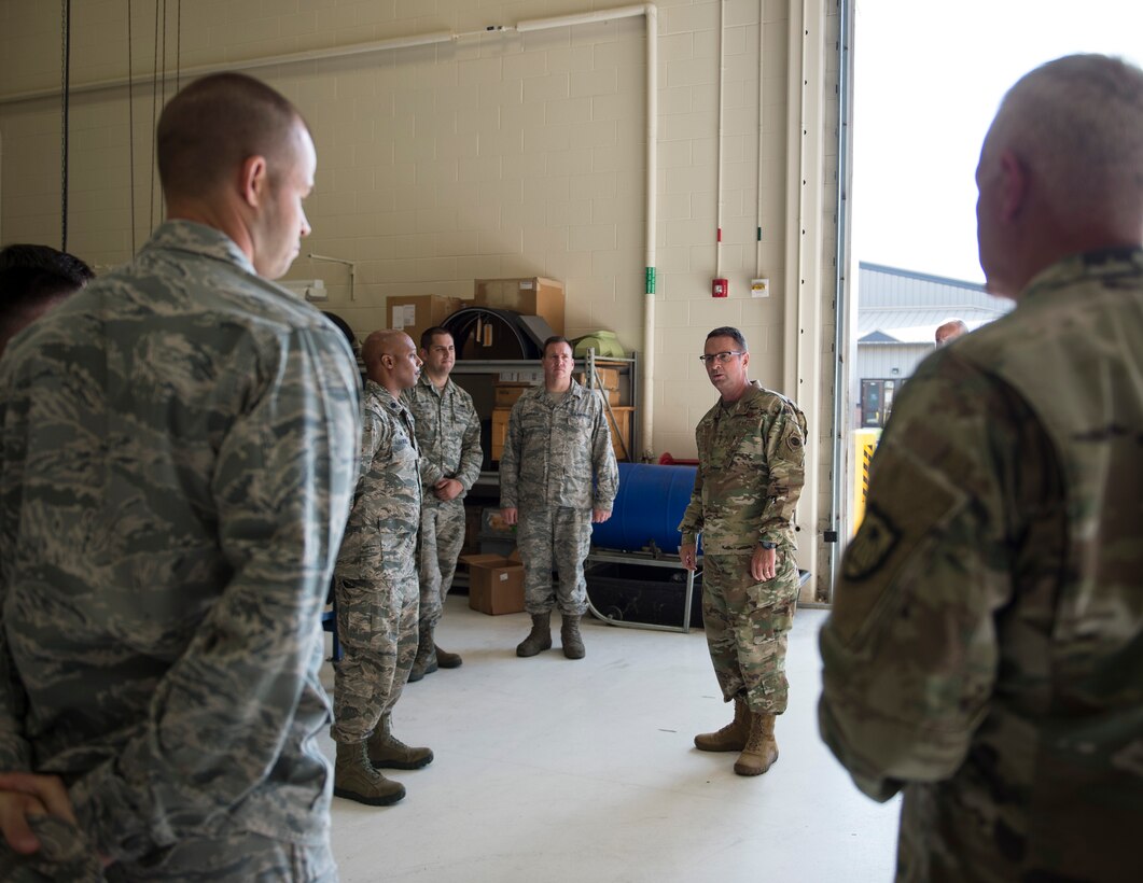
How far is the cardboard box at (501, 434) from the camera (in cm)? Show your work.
Endpoints: (502, 407), (494, 461)
Real span ≈ 38.0 cm
Apparent span = √((502 − 494)² + (461 − 407)²) = 55 px
Focal length ≈ 920 px
Depth = focal length × real span / apparent span = 920 × 38.0 / 55 = 635.6 cm
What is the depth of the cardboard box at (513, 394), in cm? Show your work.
Endpoints: (495, 386), (533, 388)
Real span ≈ 26.1 cm
Apparent span = √((533 − 495)² + (388 − 386)²) = 38 px
Depth = focal length × real span / apparent span = 920 × 26.1 / 38 = 631.9 cm
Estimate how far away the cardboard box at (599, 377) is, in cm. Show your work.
Endpoints: (574, 375), (619, 379)
Real span ≈ 31.0 cm
Apparent span = √((619 − 574)² + (379 − 375)²) = 45 px
Depth = focal length × real span / apparent span = 920 × 31.0 / 45 = 633.8 cm
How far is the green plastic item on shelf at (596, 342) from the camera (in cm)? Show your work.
Endpoints: (572, 343), (622, 343)
Real span ≈ 34.3 cm
Apparent span = 622 − 572 = 50 px
Depth = focal length × real span / apparent span = 920 × 34.3 / 50 = 631.1 cm
